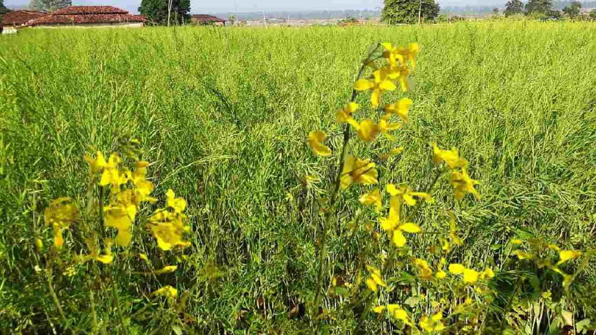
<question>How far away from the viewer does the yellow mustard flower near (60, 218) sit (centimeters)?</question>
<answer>21.0 cm</answer>
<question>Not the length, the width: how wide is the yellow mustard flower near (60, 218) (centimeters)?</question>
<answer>1.6 cm</answer>
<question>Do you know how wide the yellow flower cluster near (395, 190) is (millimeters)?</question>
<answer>63 mm</answer>
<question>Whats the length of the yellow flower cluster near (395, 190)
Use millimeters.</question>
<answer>129 mm</answer>
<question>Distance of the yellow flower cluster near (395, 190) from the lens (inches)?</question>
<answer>8.4 in</answer>
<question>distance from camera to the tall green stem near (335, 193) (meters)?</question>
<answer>0.215 m</answer>
